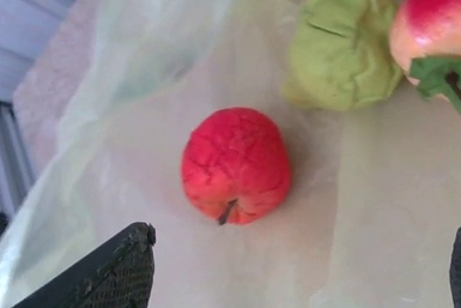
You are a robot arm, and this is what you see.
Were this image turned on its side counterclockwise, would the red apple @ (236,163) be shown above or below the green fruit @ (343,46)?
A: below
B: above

A: below

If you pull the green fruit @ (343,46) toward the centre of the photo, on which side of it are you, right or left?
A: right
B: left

B: left

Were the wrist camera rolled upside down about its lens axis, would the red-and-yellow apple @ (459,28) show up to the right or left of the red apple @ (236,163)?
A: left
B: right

A: left

